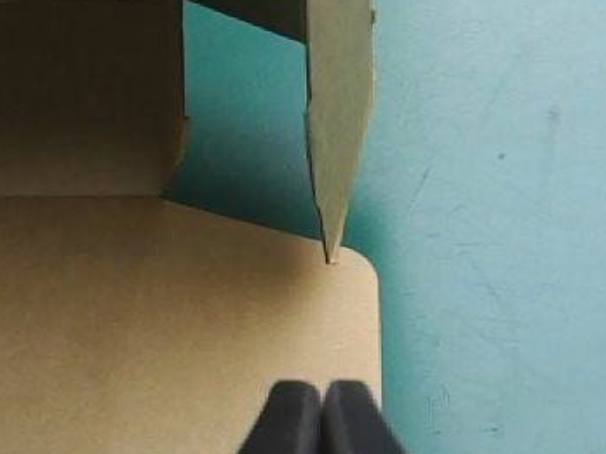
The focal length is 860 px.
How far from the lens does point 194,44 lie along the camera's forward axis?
1.578 ft

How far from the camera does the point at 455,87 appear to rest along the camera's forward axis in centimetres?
43.6

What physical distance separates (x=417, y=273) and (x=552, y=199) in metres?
0.073

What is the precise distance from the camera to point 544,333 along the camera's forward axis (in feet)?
1.104

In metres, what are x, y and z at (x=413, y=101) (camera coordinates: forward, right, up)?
(0.433, 0.056, 0.063)

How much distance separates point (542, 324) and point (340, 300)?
8.0cm

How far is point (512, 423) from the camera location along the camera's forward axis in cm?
31.3

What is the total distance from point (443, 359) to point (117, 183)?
0.541ft

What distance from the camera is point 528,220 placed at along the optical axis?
14.76 inches

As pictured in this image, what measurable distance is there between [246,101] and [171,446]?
19.9 cm

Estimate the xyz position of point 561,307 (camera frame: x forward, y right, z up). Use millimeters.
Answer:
(344, 103, -32)

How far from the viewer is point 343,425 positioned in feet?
0.338

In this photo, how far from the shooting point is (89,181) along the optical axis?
0.389 m

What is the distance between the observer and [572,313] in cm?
34.1

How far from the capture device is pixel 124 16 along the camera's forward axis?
419 millimetres

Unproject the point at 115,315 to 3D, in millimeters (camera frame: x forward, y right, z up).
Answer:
(344, -75, -35)

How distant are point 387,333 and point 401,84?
0.153 meters

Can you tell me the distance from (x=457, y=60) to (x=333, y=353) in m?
0.194
